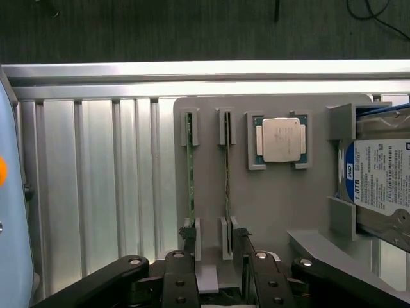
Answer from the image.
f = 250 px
Does the camera see the drive at (378, 183) from a shorter distance than pixel (74, 59)?
Answer: yes
Does the camera see pixel (65, 162) from a shorter distance than pixel (35, 13)?
Answer: yes
Does the camera see pixel (281, 13) from a shorter distance than pixel (321, 141)?
Answer: no
Does the camera see pixel (228, 143) from a shorter distance than pixel (399, 94)?
Answer: yes
Measure the drive at (378, 183) to pixel (35, 13), straight line. (in cm)
Answer: 137.8 cm
I'm wondering how far pixel (228, 143) is from pixel (65, 162). (in cm)
Answer: 17.1 cm
